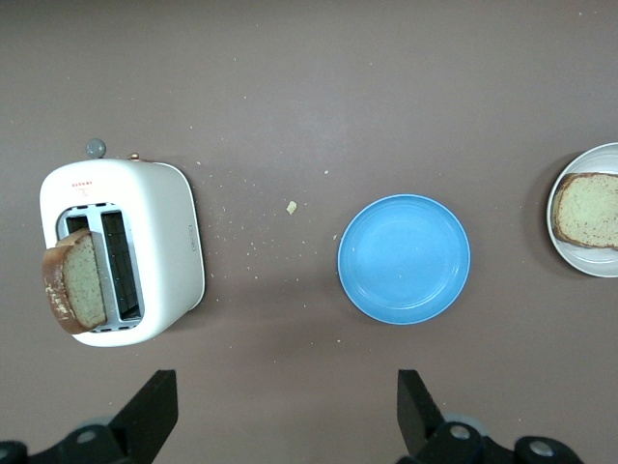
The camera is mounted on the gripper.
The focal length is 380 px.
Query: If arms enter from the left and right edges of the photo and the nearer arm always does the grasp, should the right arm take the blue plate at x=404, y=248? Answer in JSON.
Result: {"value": "yes"}
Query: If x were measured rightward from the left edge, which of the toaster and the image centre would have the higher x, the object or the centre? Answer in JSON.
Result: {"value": "the centre"}
